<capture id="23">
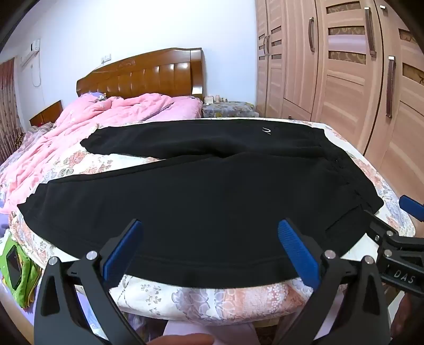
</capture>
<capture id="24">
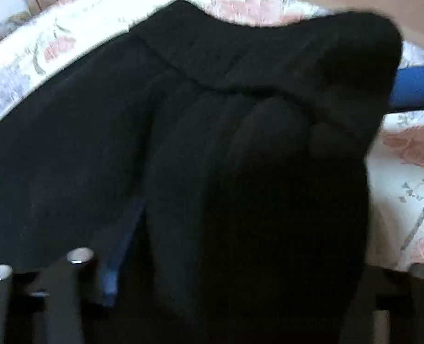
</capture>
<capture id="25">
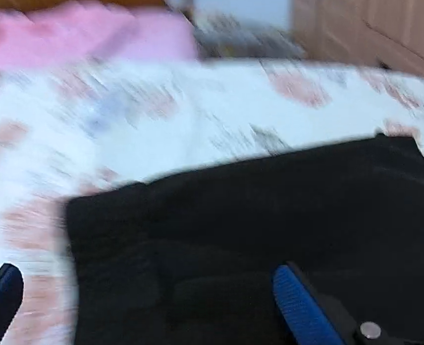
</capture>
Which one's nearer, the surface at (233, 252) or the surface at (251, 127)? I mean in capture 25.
The surface at (233, 252)

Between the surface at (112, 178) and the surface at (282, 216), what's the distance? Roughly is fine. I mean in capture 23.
347 mm

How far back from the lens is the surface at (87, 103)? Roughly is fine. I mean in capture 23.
1204 mm

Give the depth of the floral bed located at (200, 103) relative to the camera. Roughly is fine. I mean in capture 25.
374 mm

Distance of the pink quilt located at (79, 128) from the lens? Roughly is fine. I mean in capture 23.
838 mm

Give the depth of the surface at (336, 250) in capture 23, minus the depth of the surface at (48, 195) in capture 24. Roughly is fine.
31 mm

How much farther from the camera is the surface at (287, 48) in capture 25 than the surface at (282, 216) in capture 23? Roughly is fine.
1185 mm

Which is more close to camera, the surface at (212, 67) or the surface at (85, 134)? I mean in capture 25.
The surface at (85, 134)

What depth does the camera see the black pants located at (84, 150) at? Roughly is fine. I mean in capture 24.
137 mm

